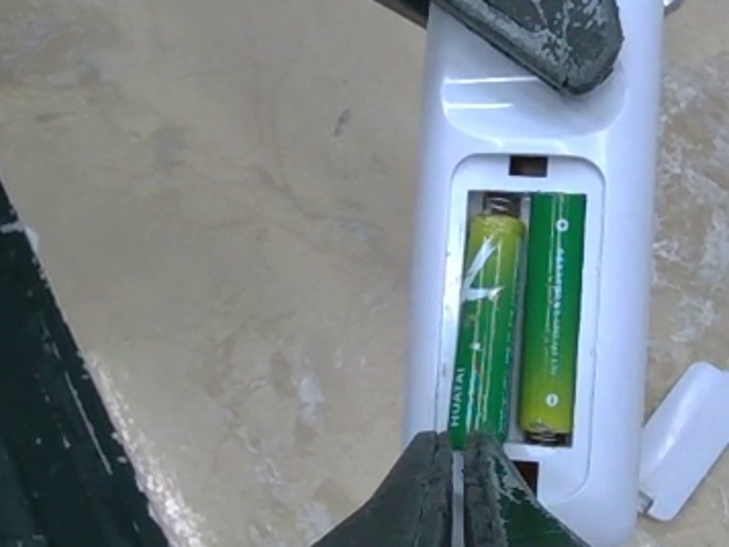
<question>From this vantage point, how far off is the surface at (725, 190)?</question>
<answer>It's roughly 34.4 centimetres from the lens.</answer>
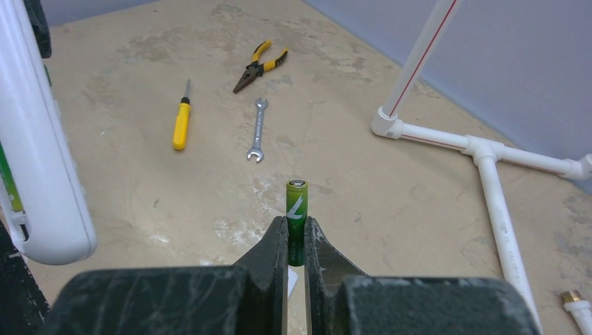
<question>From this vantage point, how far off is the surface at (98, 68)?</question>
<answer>It's roughly 51.0 centimetres from the lens.</answer>
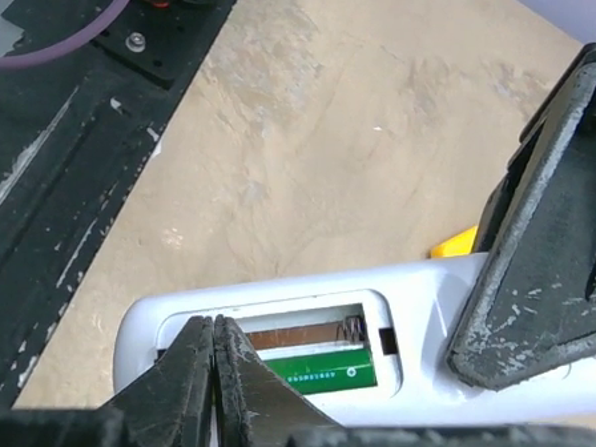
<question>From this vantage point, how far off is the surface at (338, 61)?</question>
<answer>It's roughly 48.0 centimetres from the lens.</answer>
